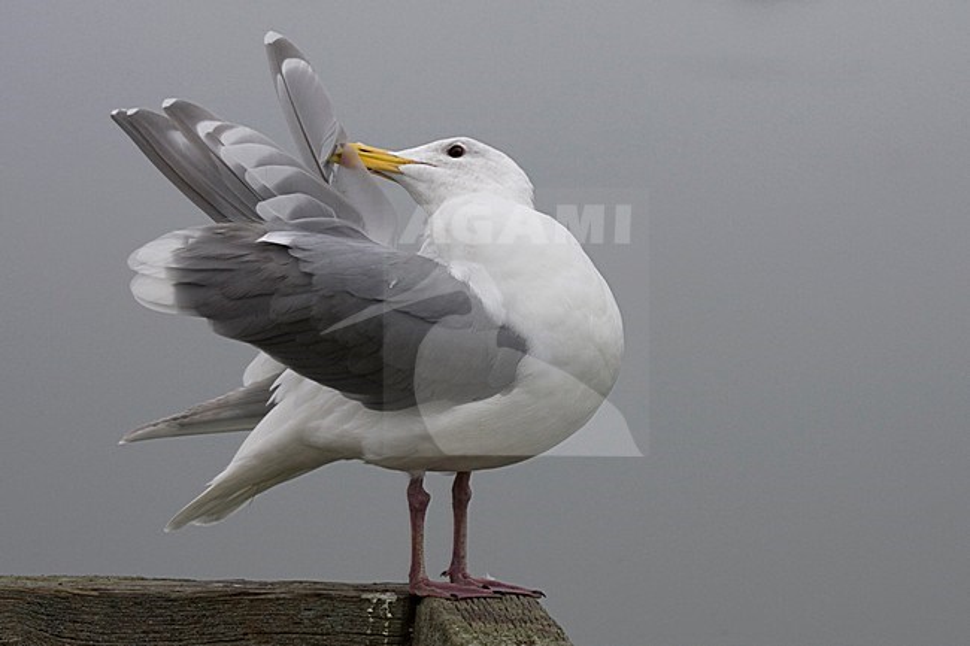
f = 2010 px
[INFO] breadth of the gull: 1.1 feet
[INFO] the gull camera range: 4.6 feet
